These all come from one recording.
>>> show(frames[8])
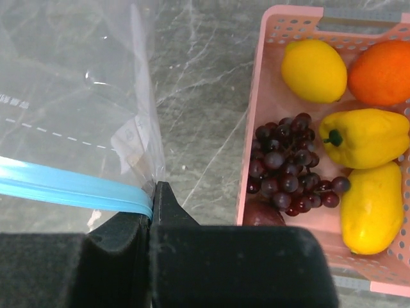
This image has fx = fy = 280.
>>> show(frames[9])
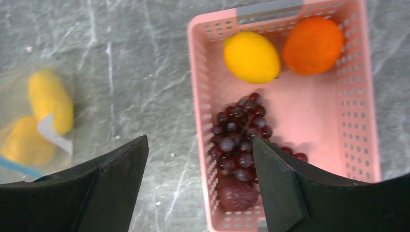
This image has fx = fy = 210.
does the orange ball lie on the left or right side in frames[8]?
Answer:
Right
